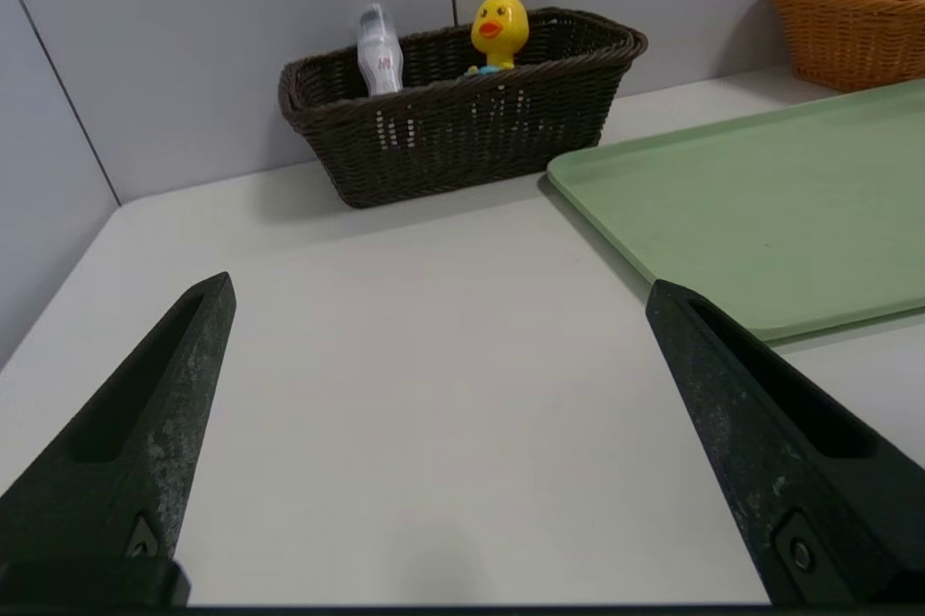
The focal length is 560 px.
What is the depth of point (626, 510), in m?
0.218
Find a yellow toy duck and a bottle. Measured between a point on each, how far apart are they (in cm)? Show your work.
Yellow toy duck: at (498, 30), depth ≈ 50.9 cm
Bottle: at (380, 48), depth ≈ 51.6 cm
Difference across the image ≈ 11.0 cm
Depth difference = 51.6 - 50.9 = 0.7 cm
Total distance = √(difference across the image² + depth difference²) = √(11.0² + 0.7²) = 11.0 cm
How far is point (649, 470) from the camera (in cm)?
23.1
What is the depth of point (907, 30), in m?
0.459
